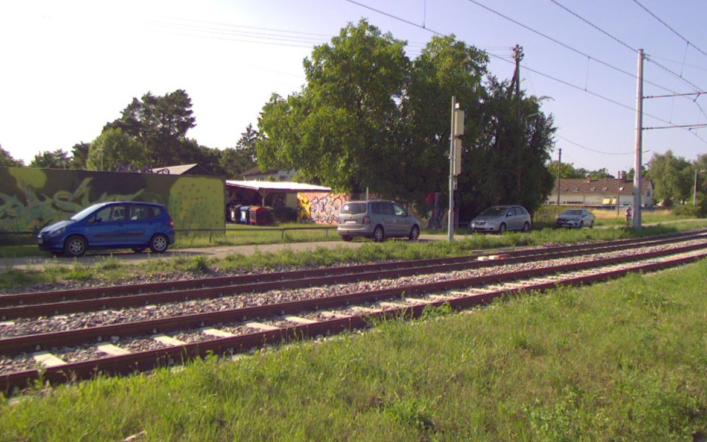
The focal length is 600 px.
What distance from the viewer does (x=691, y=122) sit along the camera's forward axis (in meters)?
34.2

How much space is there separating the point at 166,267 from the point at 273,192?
40.7 metres

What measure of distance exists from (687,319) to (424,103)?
34367 millimetres

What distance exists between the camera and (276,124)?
1664 inches

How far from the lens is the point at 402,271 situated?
12.8 meters

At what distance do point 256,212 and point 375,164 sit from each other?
12.5 m

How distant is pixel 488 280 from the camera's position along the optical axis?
1199 centimetres

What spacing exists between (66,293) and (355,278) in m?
5.25

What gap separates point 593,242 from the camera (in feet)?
81.0

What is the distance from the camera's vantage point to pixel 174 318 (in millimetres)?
6778

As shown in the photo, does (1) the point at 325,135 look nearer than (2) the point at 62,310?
No

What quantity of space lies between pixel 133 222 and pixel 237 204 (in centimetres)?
3233

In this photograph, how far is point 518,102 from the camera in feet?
129

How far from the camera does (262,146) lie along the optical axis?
134 feet

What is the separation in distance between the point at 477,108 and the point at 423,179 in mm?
6230

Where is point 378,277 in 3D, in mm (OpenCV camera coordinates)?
(482, 1094, 12152)

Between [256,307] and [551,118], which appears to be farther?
[551,118]

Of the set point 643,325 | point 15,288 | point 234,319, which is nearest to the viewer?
point 643,325

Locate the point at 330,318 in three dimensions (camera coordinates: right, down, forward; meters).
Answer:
(-0.31, 1.22, 7.76)

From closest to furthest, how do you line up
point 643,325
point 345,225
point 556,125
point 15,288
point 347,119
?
point 643,325, point 15,288, point 345,225, point 347,119, point 556,125

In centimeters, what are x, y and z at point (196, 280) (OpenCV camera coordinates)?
(-288, 105, 1075)

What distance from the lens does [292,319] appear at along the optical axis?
7.73 metres
